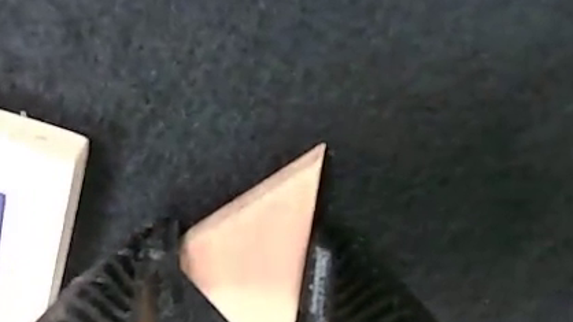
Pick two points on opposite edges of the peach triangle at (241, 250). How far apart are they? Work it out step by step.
Actual span ≈ 2.4 cm
Edge pixels: (181, 240), (304, 261)
Apparent span = sqrt((304 - 181)^2 + (261 - 240)^2) = 125 px
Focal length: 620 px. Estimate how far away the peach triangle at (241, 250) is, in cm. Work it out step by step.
Distance from the camera = focal length * actual span / apparent span = 620 * 2.4 / 125 = 11.9 cm
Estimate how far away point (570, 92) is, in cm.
10.9
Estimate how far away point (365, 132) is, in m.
0.114
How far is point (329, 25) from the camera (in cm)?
10.5
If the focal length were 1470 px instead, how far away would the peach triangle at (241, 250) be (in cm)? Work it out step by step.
Distance from the camera = focal length * actual span / apparent span = 1470 * 2.4 / 125 = 28.2 cm
